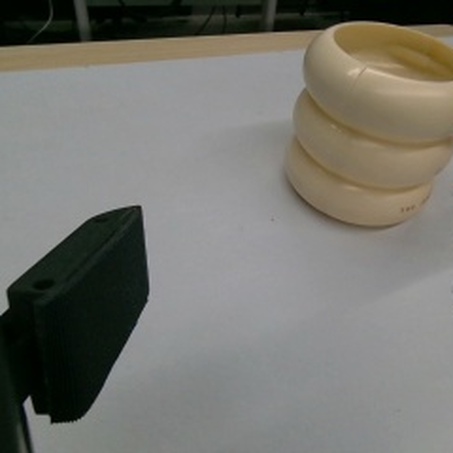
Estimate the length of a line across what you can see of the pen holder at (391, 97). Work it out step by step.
Physical size ≈ 12.9 cm
Edge pixels: (366, 226), (405, 30)
Size in the image = √((405 − 366)² + (226 − 30)²) = 200 px
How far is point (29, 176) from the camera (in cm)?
25.5
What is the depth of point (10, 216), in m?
0.23
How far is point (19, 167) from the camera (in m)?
0.26
